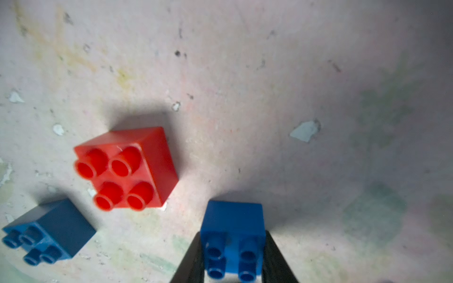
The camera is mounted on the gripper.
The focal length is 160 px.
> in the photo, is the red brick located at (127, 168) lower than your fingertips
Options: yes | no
no
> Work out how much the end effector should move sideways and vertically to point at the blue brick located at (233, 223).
2 millimetres right, then 19 millimetres up
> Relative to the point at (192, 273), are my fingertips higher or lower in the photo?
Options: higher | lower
higher
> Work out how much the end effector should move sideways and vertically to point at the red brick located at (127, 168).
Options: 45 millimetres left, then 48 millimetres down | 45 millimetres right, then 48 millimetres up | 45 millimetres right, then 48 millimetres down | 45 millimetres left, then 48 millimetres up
45 millimetres left, then 48 millimetres up
